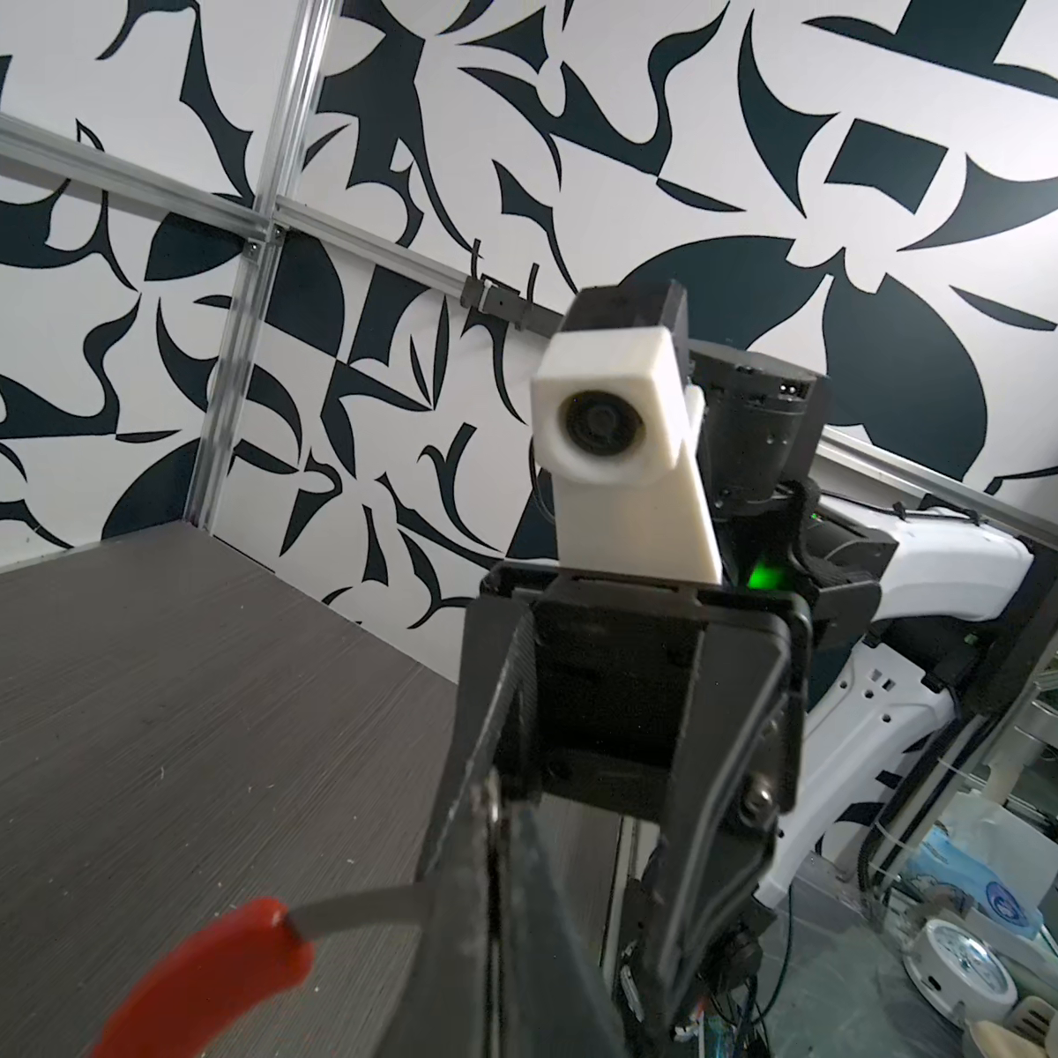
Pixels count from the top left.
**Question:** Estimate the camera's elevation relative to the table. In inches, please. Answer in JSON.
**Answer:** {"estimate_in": 16.9}

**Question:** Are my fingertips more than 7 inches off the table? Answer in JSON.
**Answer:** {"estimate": true}

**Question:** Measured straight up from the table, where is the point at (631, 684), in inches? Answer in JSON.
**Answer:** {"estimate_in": 13.8}

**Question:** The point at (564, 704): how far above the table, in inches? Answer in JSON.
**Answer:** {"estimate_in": 13.0}

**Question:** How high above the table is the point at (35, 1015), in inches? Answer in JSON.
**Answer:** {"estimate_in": 0.0}

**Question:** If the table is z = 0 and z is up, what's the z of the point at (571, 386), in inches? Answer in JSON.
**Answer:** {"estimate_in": 16.6}

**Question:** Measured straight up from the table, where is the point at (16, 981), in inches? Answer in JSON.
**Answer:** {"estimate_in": 0.0}

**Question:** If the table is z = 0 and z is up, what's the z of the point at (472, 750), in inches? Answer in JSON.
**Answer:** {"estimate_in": 13.3}

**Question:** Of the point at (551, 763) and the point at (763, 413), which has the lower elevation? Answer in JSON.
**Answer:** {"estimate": "point at (551, 763)"}

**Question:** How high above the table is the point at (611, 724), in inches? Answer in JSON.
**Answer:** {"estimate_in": 13.1}

